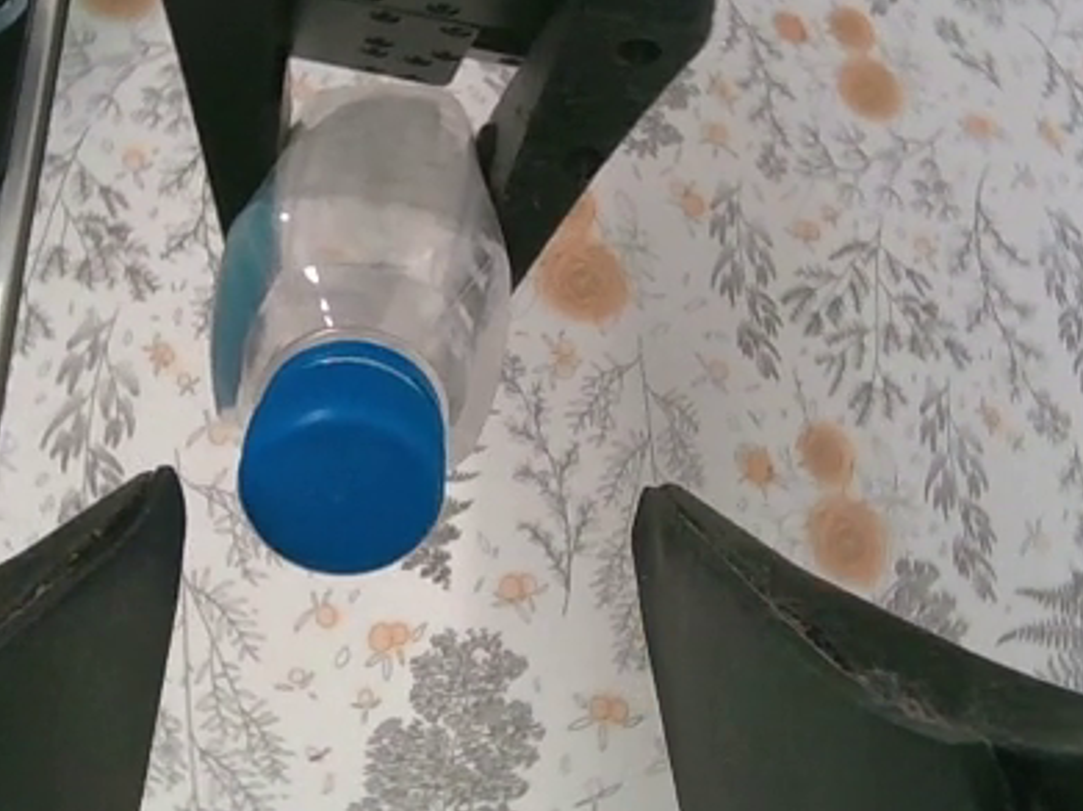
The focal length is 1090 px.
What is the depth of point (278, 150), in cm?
21.5
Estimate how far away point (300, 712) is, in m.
0.430
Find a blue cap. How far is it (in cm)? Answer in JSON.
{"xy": [344, 441], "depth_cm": 15.4}
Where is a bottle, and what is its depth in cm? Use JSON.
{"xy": [364, 272], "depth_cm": 18.7}
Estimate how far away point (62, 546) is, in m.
0.115
